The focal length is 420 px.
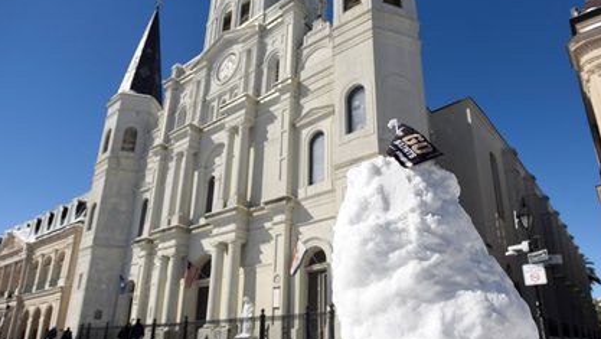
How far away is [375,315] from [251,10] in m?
24.9

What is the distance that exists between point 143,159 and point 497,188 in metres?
22.3

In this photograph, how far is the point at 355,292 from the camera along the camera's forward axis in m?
3.94

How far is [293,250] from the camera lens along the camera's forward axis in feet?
54.7

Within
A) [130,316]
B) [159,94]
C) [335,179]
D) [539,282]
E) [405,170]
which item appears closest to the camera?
[405,170]

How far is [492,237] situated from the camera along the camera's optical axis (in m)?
16.6

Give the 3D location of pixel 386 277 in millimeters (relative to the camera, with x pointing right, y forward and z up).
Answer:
(789, 3764, -974)

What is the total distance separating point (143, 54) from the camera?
33.0 metres

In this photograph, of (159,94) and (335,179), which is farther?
(159,94)

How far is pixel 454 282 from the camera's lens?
3.58 meters

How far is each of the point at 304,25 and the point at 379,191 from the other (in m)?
19.4

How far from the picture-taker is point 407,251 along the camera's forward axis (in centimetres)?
374

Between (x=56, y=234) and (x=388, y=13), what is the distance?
29.6 meters

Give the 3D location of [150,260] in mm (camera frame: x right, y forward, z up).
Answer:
(-7985, 23331, -4838)

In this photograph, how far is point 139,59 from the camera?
32523 millimetres

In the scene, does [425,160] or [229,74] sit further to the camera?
[229,74]

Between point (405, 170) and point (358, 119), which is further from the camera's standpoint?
point (358, 119)

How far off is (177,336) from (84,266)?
34.9 feet

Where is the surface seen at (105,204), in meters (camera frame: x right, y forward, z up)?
(-12.14, 27.35, -2.12)

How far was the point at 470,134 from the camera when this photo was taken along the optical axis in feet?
58.5

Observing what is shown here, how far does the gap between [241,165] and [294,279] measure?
21.4 ft

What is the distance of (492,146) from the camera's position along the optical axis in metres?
21.1

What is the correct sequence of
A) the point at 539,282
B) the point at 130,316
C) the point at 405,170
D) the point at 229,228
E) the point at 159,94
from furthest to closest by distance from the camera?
the point at 159,94 > the point at 130,316 > the point at 229,228 > the point at 539,282 > the point at 405,170
